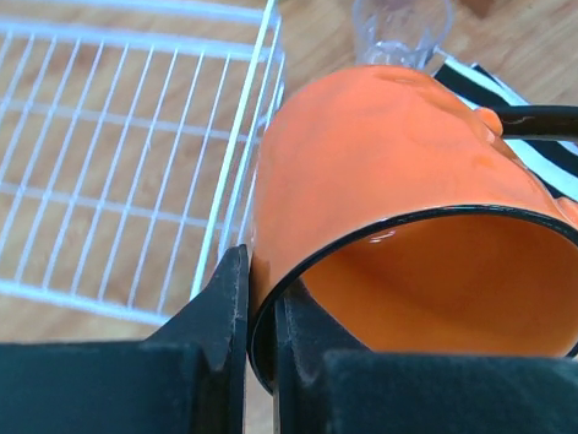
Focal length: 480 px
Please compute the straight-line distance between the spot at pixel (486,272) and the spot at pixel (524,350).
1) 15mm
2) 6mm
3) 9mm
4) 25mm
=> 4) 25mm
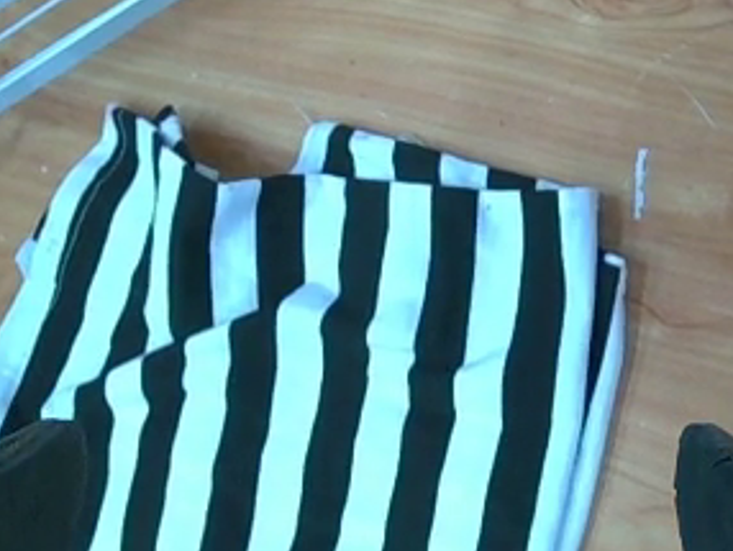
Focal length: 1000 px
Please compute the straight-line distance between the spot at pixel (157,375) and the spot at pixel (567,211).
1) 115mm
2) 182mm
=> 2) 182mm
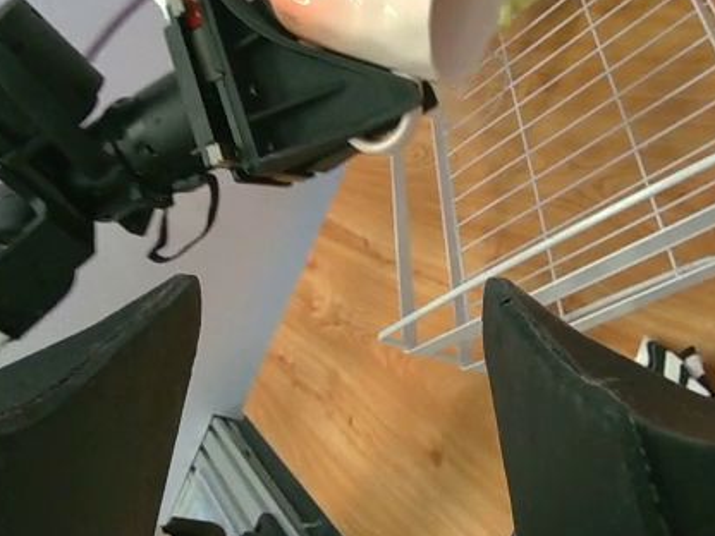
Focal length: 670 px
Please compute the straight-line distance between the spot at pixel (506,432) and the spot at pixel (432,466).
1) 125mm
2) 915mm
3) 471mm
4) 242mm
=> 3) 471mm
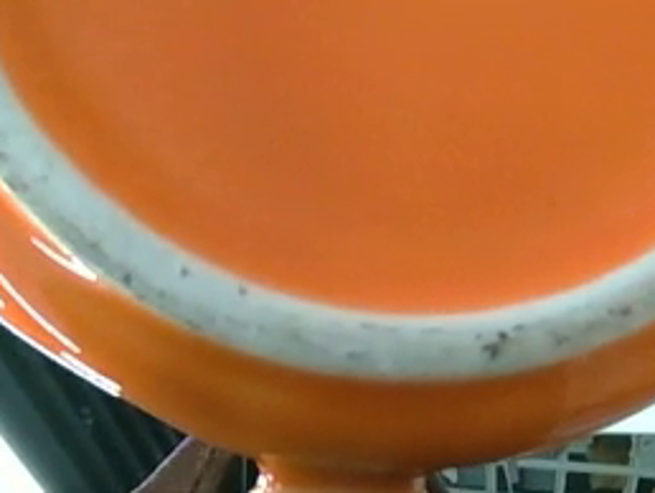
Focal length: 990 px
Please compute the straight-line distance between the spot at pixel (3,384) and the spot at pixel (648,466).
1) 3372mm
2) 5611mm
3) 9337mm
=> 1) 3372mm
